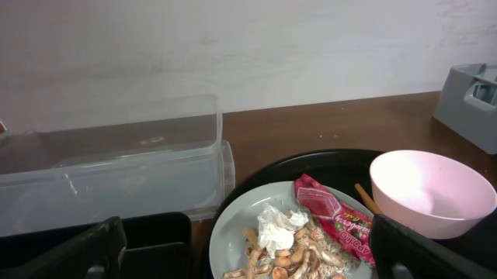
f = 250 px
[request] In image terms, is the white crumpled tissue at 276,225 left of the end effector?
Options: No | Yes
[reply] No
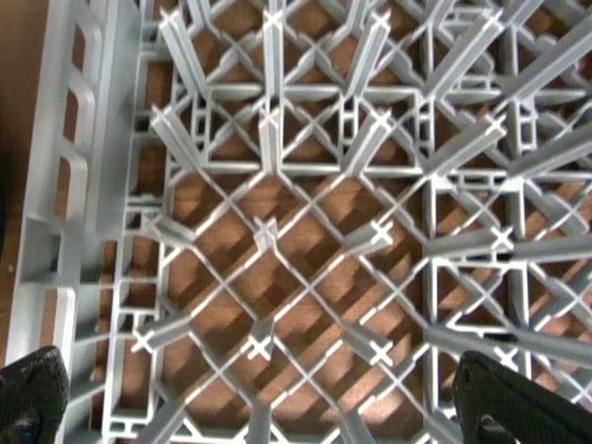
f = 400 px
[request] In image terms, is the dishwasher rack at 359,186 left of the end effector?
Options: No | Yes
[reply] No
